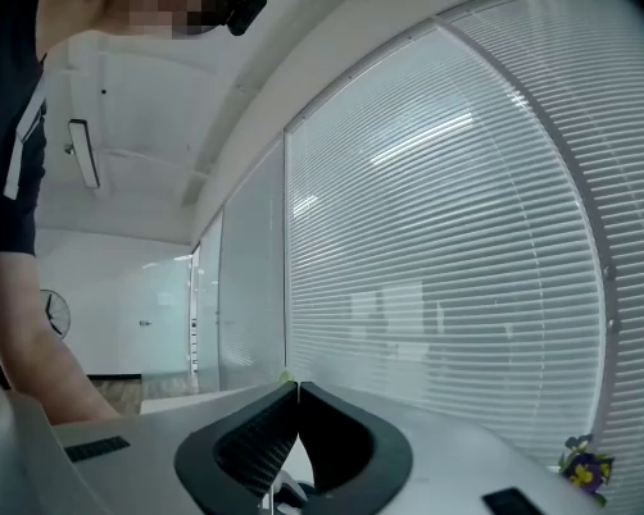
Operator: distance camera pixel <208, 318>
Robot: 1.729 meters
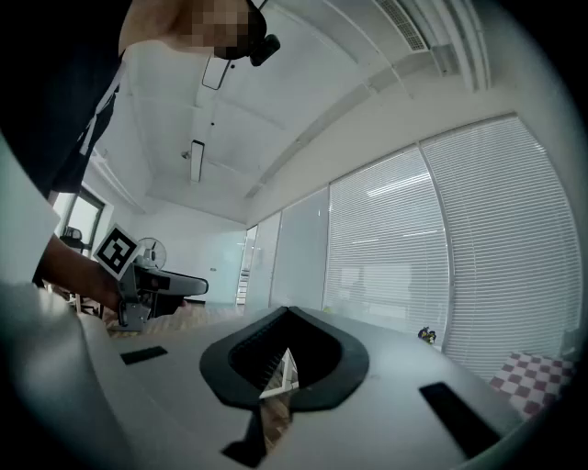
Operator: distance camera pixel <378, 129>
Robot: 1.159 meters
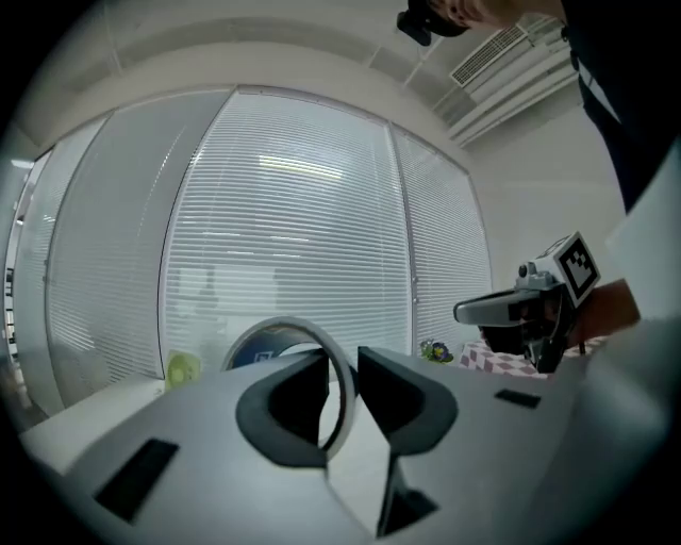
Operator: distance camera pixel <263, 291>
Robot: 0.481 meters
